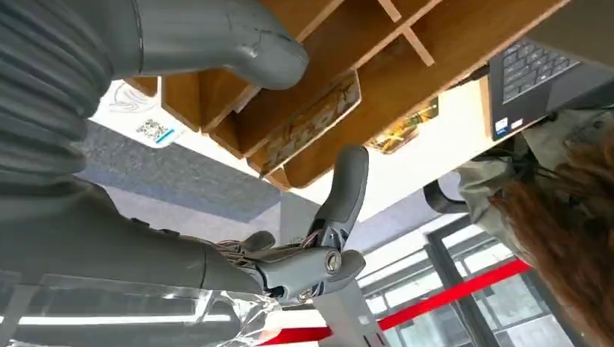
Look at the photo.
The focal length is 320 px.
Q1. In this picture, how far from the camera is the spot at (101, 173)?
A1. 138.7 cm

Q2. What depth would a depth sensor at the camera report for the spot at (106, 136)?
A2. 125.2 cm

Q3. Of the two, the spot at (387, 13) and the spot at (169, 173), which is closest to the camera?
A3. the spot at (387, 13)

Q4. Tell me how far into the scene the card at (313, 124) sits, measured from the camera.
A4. 14.0 cm

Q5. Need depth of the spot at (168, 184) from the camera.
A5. 157.3 cm

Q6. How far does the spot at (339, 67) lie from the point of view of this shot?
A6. 15.3 cm

